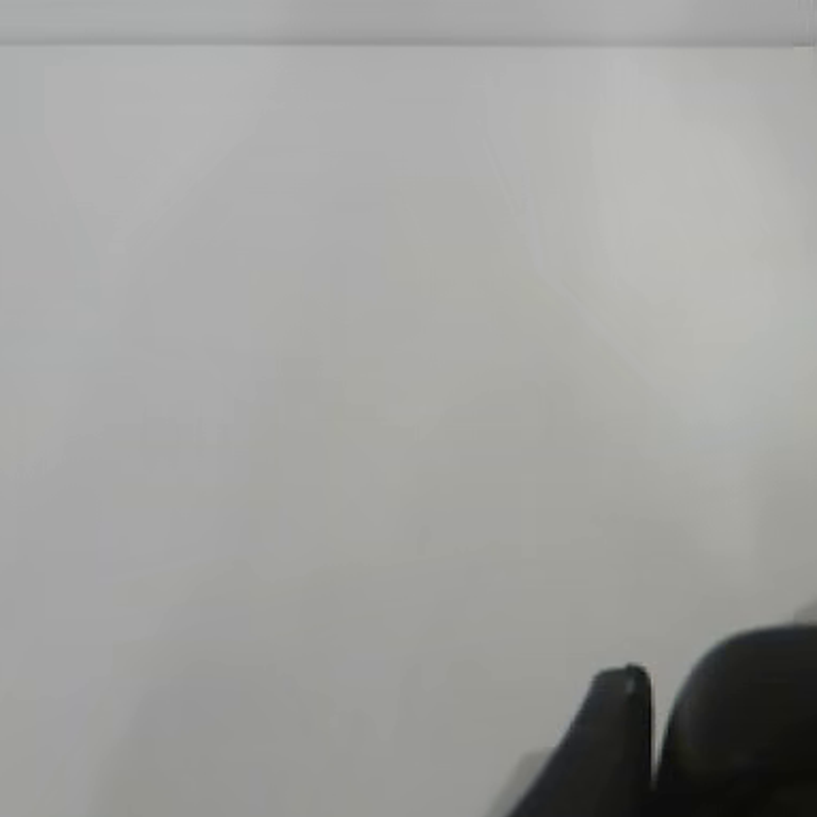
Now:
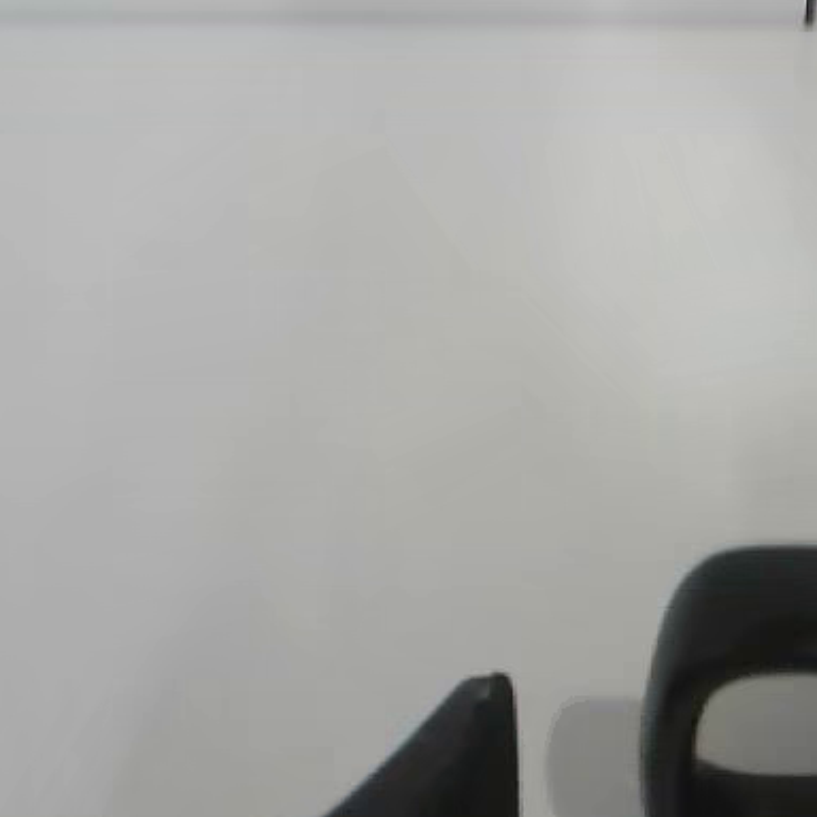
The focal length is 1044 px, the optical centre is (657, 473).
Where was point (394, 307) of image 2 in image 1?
[396, 339]
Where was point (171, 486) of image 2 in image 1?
[155, 535]
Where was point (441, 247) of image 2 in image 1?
[445, 275]
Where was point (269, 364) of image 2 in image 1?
[262, 401]
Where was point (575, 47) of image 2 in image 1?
[585, 65]
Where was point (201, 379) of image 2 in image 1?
[190, 418]
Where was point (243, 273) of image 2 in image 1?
[237, 303]
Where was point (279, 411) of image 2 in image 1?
[273, 452]
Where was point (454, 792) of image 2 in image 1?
on the gripper
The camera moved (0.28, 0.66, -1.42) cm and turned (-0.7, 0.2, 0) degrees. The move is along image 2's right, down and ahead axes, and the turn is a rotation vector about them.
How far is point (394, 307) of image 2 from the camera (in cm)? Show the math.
Same point in image 1: (396, 339)
Lens distortion: small
With the camera's turn undone = (396, 339) rotated by (0.7, -0.2, 0) degrees = (392, 326)
Parallax in y = 326 - 307 = 19 px
Pixels from centre = 326 - 473 = -147 px
Depth = (focal length * move down - pixels from centre * move ahead) / parallax = (1044 * 0.66 - (-147) * (-1.42)) / 19 = (689.04 - 208.74) / 19 = 480.3 / 19 = 25.3 cm
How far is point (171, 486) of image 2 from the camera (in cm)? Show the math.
Same point in image 1: (155, 535)
Lens distortion: small
With the camera's turn undone = (155, 535) rotated by (0.7, -0.2, 0) degrees = (151, 522)
Parallax in y = 522 - 486 = 36 px
Pixels from centre = 522 - 473 = 49 px
Depth = (focal length * move down - pixels from centre * move ahead) / parallax = (1044 * 0.66 - 49 * (-1.42)) / 36 = (689.04 - (-69.58)) / 36 = 758.62 / 36 = 21.1 cm
